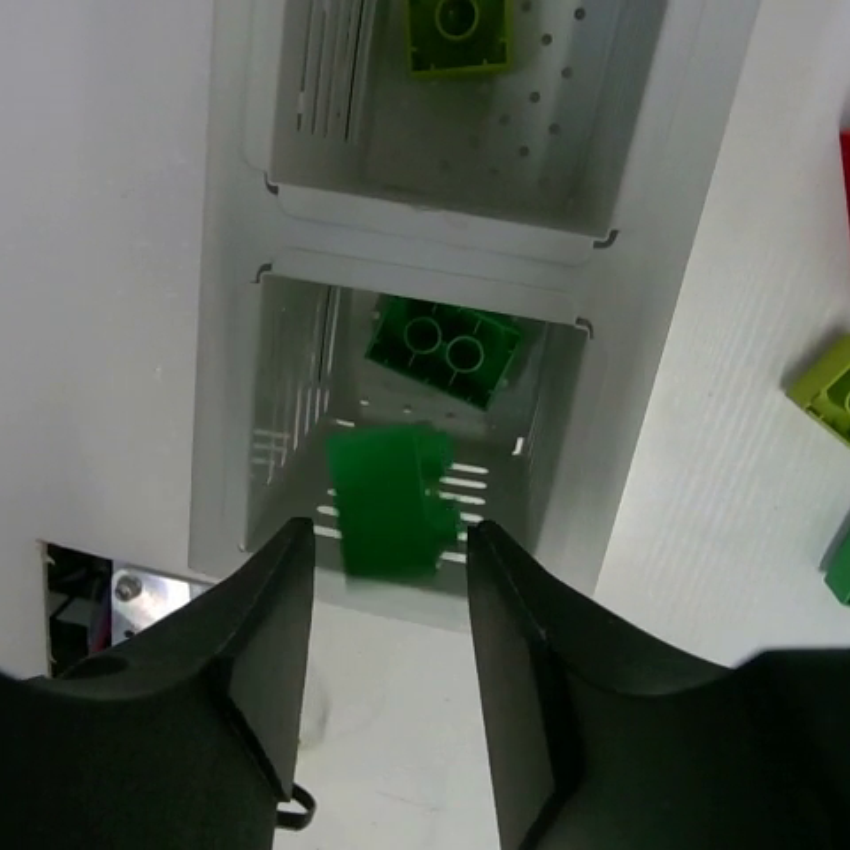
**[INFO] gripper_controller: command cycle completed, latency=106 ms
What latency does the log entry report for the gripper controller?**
The log entry reports a latency of 106 ms.

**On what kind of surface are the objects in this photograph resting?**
A white, table-like surface.

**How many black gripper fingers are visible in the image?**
There are two black gripper fingers visible.

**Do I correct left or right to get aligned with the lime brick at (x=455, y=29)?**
Right.

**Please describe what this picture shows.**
A black gripper is positioned over a pale, two-compartment container holding toy bricks, with a blurred green brick between the gripper and the lower compartment and further bricks lying to the right.

